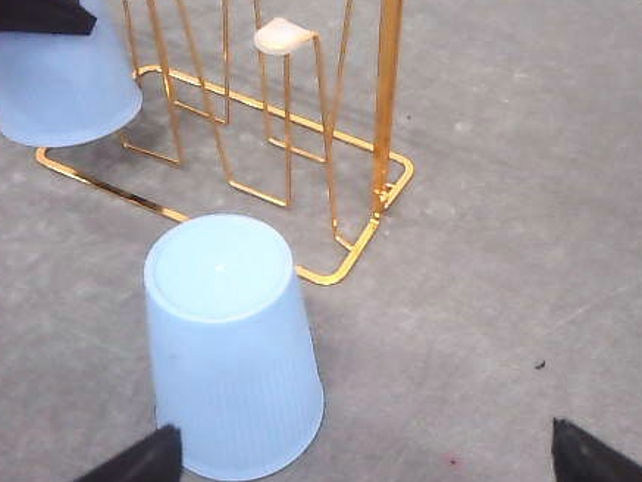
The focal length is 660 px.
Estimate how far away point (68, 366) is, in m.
0.35
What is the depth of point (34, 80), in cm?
36.5
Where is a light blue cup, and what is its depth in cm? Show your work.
Pixel: (235, 379)
Opposite edges: (152, 354), (310, 339)
Size in the image = sqrt((310 - 152)^2 + (354 - 339)^2) = 159 px
Real size: about 6.5 cm
Distance from the camera = focal length * real size / size in the image = 660 * 6.5 / 159 = 27.0 cm
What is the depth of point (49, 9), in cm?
33.7
